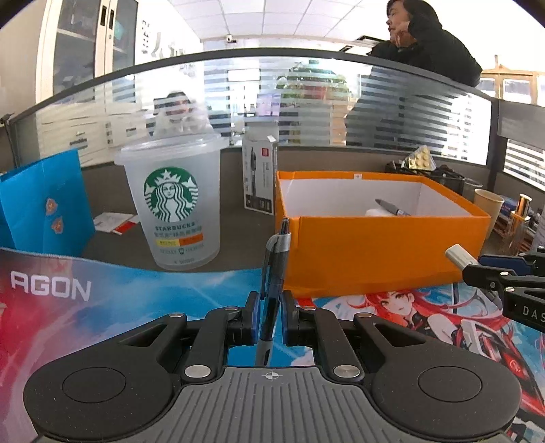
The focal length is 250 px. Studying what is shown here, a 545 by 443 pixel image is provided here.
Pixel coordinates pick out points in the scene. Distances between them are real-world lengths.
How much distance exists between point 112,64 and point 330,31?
4.147 metres

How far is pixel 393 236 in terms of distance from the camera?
0.821 ft

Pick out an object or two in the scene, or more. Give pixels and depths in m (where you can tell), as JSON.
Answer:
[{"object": "orange box", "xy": [374, 251], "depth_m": 0.258}, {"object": "pen", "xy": [273, 273]}]

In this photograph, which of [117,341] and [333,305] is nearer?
[117,341]

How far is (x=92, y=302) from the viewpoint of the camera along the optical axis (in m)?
0.264

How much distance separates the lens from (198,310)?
0.272 metres

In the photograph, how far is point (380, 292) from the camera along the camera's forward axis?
0.290 meters

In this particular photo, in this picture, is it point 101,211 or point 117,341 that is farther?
point 101,211

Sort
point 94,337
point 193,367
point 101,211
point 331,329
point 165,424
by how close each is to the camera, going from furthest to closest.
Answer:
point 101,211
point 94,337
point 331,329
point 193,367
point 165,424

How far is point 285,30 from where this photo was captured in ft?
11.024

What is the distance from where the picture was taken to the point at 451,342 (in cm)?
20.8

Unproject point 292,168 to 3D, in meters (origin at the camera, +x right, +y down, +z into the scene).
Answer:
(0.042, -0.145, 0.537)

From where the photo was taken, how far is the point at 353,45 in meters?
3.700

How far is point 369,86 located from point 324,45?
4.717 m

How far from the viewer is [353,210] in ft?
1.465

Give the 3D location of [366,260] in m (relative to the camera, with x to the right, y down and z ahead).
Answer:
(0.100, 0.027, 0.263)

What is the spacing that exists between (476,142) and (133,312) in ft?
2.837

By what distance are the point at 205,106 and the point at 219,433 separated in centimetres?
55.1
